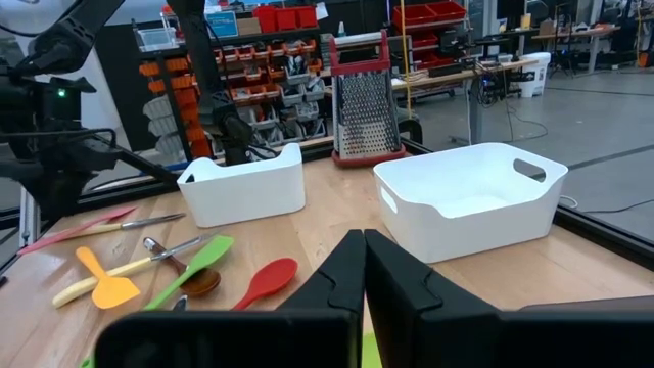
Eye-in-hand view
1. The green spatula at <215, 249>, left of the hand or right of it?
Left.
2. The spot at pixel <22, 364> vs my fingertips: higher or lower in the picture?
In the picture, the spot at pixel <22, 364> appears lower than the fingertips.
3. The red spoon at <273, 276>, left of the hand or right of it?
Left.
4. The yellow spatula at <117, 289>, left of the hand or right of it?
Left.
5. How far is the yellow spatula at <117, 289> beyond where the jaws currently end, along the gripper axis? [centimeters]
Roughly 20.6 cm.
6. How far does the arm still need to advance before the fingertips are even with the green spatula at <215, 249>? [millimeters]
The green spatula at <215, 249> is 276 mm ahead.
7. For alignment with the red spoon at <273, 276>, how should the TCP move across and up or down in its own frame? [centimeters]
You'd move 7.2 cm left and 16.7 cm down.
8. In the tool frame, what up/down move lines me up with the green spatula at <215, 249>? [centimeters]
Move the gripper 17.1 cm down.
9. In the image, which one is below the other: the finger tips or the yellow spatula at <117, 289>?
In the image, the yellow spatula at <117, 289> is below the finger tips.
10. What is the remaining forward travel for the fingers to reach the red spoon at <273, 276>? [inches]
8.4 in more.
